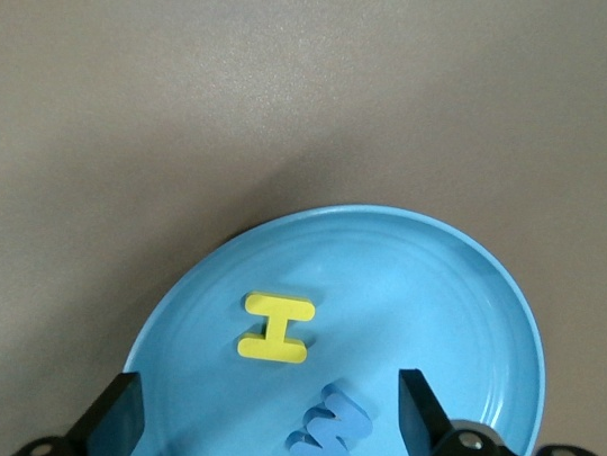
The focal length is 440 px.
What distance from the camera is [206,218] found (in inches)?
7.65

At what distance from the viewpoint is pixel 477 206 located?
0.215 meters

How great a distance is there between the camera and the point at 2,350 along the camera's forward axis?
191 millimetres

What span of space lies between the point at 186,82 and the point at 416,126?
0.105 meters

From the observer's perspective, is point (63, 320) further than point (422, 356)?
No

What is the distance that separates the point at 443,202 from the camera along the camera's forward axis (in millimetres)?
211

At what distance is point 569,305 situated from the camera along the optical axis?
0.235 m

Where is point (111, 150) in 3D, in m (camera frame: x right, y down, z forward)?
(-0.081, -0.033, 0.182)

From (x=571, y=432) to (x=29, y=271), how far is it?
298mm

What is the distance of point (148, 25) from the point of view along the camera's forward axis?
0.175 metres

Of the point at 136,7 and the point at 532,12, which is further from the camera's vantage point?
the point at 532,12

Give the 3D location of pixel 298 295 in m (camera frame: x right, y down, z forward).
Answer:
(-0.002, 0.031, 0.203)

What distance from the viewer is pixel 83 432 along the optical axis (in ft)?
0.374

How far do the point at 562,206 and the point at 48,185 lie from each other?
24.4 centimetres

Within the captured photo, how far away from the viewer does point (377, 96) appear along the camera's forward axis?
196 mm

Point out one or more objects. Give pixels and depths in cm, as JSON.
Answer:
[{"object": "blue plate", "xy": [468, 284], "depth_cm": 20.9}]

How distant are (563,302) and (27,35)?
28.3cm

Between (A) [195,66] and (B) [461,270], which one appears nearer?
(A) [195,66]
